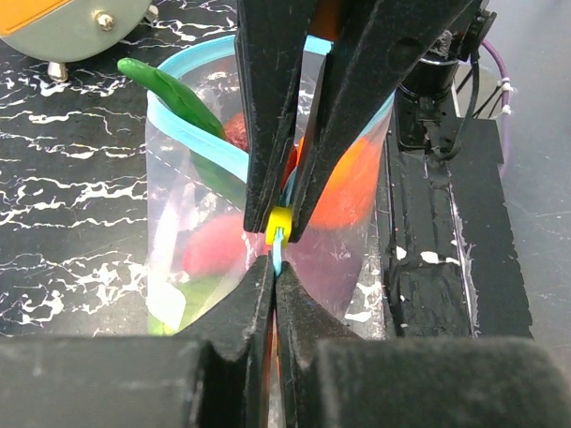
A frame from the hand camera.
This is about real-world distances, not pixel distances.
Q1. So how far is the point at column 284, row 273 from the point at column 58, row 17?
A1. ~19.3 inches

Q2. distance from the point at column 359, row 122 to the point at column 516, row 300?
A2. ~13.5 inches

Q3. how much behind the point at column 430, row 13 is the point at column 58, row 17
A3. ~14.6 inches

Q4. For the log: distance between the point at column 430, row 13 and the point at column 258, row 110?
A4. ~1.9 inches

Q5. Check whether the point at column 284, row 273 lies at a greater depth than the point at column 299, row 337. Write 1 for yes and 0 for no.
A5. 1

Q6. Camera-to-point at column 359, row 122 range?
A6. ~4.5 inches

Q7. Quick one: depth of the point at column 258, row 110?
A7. ~4.5 inches

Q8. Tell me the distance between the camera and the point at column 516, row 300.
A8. ~14.8 inches

